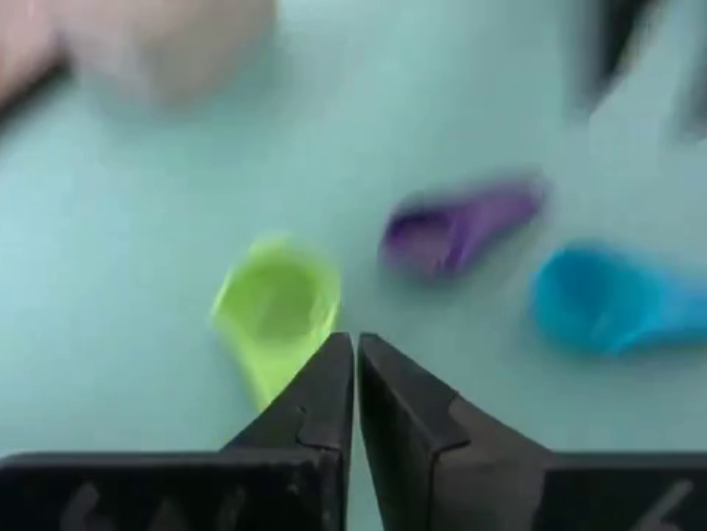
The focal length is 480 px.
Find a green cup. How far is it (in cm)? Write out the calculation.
Location: (274, 310)
Opposite edges: (235, 354), (318, 258)
Apparent size = √((318 − 235)² + (354 − 258)²) = 127 px
Actual size ≈ 6.9 cm
Depth = focal length × actual size / apparent size = 480 × 6.9 / 127 = 26.1 cm
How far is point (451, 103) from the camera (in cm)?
38.9
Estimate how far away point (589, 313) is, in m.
0.27
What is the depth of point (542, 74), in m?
0.40
